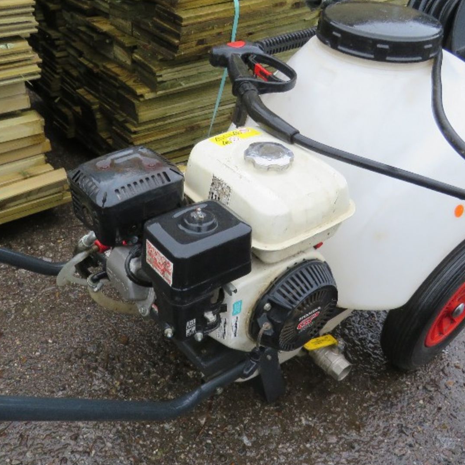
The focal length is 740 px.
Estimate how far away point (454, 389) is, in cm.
191.2
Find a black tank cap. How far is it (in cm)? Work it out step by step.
Position in the image: (379, 32)
Edge pixels: (319, 24), (441, 40)
Size in pixels = sqrt((441 - 319)**2 + (40 - 24)**2) = 123 px
Real size ~ 24.0 cm
Distance = focal length * real size / size in pixels = 740 * 24.0 / 123 = 144.4 cm
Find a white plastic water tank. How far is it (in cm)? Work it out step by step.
Position in the image: (400, 135)
Edge pixels: (373, 5), (415, 290)
Size in pixels = sqrt((415 - 373)**2 + (290 - 5)**2) = 288 px
Real size ~ 57.9 cm
Distance = focal length * real size / size in pixels = 740 * 57.9 / 288 = 148.8 cm
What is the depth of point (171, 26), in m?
1.963
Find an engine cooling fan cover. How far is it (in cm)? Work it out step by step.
Position in the image: (295, 306)
Edge pixels: (262, 344), (329, 266)
Size in pixels = sqrt((329 - 262)**2 + (344 - 266)**2) = 103 px
Real size ~ 18.7 cm
Distance = focal length * real size / size in pixels = 740 * 18.7 / 103 = 134.3 cm
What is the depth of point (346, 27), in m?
1.439
